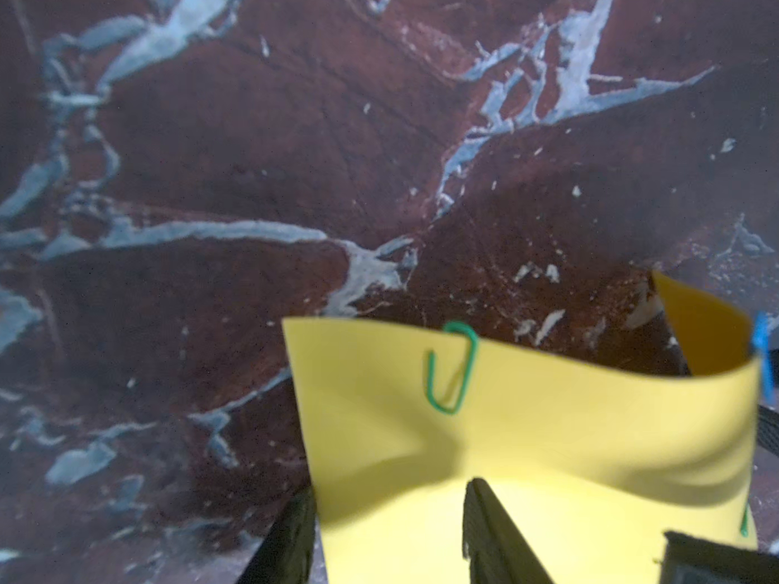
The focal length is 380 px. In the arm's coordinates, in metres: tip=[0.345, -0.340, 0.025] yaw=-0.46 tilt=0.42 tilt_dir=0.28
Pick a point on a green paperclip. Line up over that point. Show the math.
Green paperclip: pixel (453, 368)
Going straight down, the gripper lands at: (386, 480)
Error right in the picture ≈ 0.018 m
Error up in the picture ≈ 0.028 m
Picture right, in the arm's axes = (cos(yaw), sin(yaw)) = (cos(-0.46), sin(-0.46)) = (0.896, -0.444)
Picture up, in the arm's axes = (-sin(yaw), cos(yaw)) = (0.444, 0.896)
Move = error right × picture right + error up × picture up = 0.018 × (0.896, -0.444) + 0.028 × (0.444, 0.896) = (0.029, 0.017) m
New position = tip + move = (0.345, -0.340) + (0.029, 0.017) = (0.374, -0.323) m
Length of the move = √(0.029² + 0.017²) = 0.034 m
Lined up already (within 0.02 m)? 0.034 ≥ 0.02, so no
